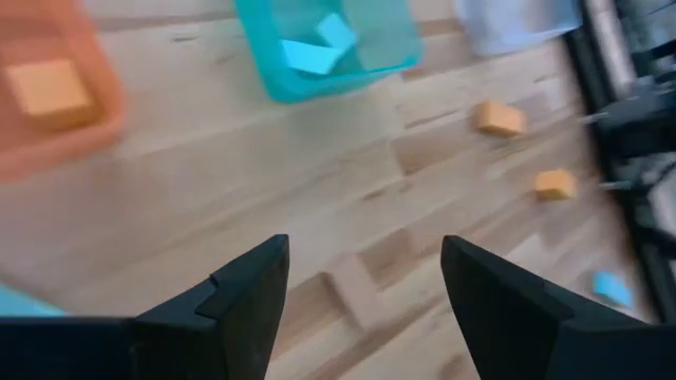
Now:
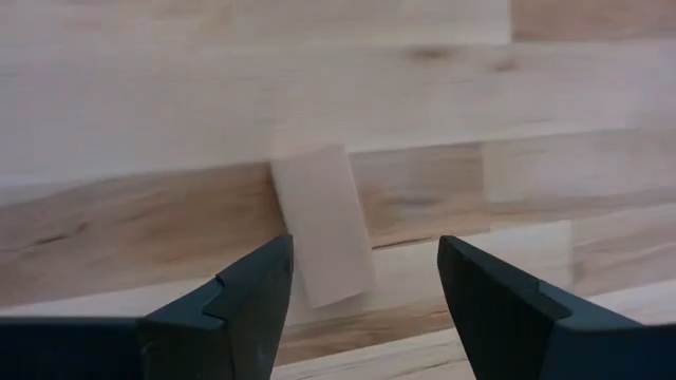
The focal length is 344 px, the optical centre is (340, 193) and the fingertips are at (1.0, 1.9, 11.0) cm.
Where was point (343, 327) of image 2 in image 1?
[375, 341]
